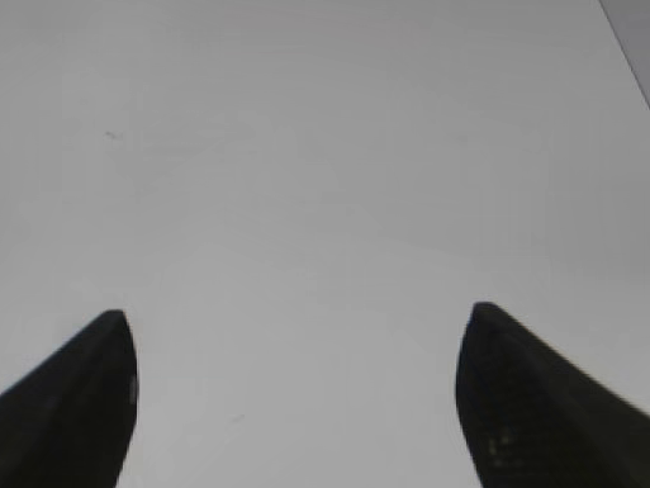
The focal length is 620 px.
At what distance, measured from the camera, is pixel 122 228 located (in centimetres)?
38.6

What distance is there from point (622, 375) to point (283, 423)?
0.627ft

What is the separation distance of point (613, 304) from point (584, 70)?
22.4 cm

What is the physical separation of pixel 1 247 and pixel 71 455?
12.81 inches

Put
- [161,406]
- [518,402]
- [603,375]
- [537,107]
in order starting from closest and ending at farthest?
[518,402]
[161,406]
[603,375]
[537,107]

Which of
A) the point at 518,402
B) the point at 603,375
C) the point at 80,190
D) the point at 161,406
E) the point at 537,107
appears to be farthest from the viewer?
the point at 537,107

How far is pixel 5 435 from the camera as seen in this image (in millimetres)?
76

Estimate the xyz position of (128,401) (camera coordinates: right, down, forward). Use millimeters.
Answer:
(-36, 29, 114)

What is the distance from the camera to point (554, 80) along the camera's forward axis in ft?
1.649

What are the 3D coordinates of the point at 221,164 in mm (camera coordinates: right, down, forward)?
(-71, -55, 424)

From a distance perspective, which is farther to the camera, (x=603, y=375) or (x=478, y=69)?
(x=478, y=69)

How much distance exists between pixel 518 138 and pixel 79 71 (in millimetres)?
333

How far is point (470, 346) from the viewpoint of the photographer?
0.381 ft

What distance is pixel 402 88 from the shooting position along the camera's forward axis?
1.587 ft

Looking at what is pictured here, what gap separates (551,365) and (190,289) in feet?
0.952

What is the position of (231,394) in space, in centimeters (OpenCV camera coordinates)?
(-5.0, 8.0, 33.0)

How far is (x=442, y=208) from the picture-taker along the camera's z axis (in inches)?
16.37

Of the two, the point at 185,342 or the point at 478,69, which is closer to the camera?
the point at 185,342

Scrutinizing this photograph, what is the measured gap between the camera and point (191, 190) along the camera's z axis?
40.8cm

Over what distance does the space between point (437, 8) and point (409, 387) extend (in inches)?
14.09

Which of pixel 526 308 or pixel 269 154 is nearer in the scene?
pixel 526 308

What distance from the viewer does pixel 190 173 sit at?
0.416 m

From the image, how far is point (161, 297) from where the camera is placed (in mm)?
360
